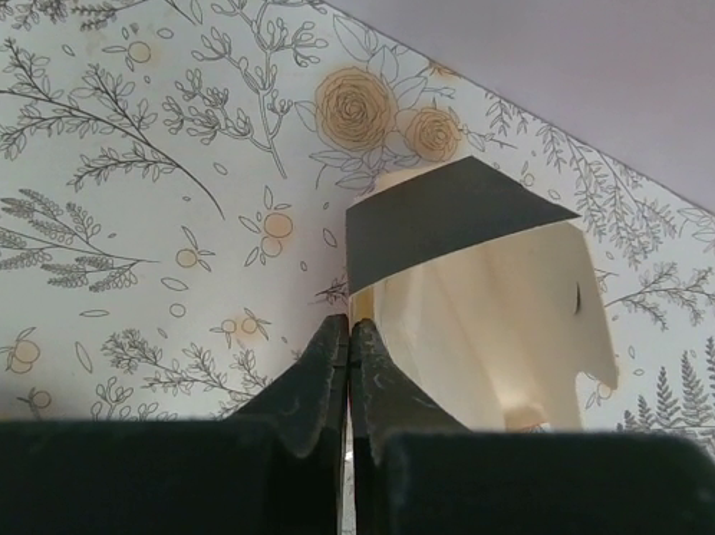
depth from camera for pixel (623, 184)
Approximately 30.4 cm.

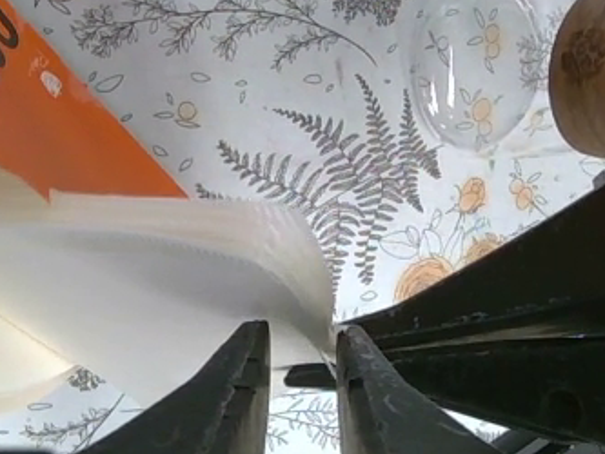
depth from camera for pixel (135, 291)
Approximately 15.6 cm.

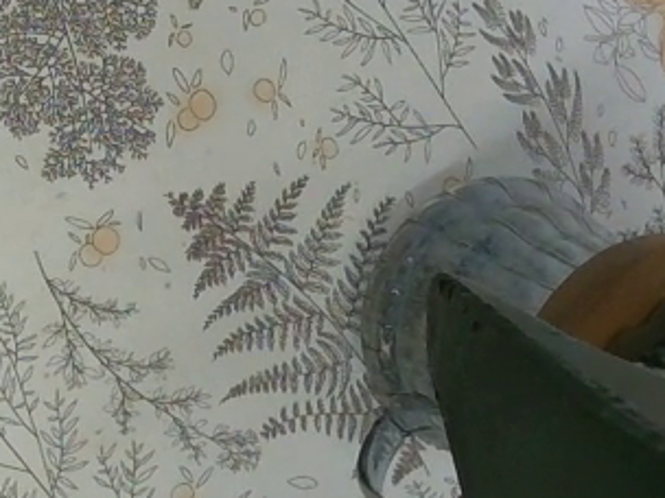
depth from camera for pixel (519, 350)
Approximately 11.4 cm.

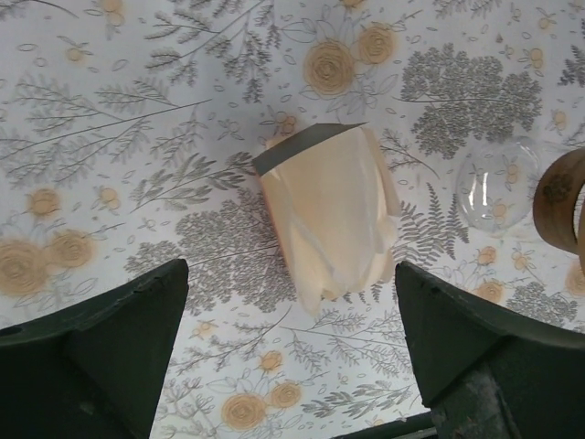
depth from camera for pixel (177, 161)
Approximately 26.8 cm.

